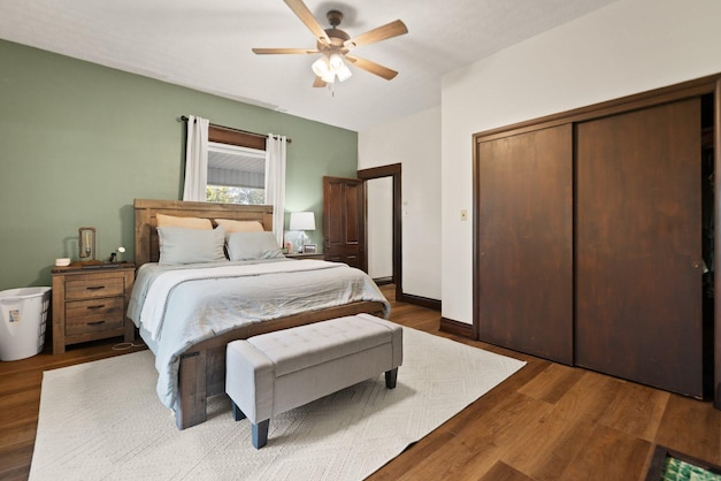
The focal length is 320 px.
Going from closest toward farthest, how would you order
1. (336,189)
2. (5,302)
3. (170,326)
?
(170,326), (5,302), (336,189)

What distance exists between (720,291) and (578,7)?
89.4 inches

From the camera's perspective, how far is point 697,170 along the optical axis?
2168 mm

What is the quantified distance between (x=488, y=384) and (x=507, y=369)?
372 millimetres

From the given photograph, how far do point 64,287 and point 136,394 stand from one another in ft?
4.92

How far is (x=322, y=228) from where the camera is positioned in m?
5.36

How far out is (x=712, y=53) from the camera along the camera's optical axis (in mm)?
2117

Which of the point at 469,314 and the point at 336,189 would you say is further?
the point at 336,189

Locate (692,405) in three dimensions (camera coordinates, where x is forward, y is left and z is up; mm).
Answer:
(2113, -2161, -1074)

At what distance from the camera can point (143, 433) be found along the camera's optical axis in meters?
1.81

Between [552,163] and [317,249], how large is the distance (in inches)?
139

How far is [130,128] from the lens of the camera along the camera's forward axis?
11.9 feet

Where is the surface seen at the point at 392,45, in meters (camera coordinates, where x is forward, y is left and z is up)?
(3.03, -0.30, 1.83)

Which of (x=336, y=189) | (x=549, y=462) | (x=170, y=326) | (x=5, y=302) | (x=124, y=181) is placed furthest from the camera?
(x=336, y=189)

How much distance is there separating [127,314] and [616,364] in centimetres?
440

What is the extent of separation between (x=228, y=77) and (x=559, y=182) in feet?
11.9

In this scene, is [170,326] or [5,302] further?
[5,302]

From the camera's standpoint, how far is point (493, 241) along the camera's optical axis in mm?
3236

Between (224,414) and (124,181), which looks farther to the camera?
(124,181)

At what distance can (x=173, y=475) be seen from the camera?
1.49 m

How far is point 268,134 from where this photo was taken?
4694mm

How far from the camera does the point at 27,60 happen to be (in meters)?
3.10

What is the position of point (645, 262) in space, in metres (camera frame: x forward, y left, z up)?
(2.39, -2.10, -0.16)
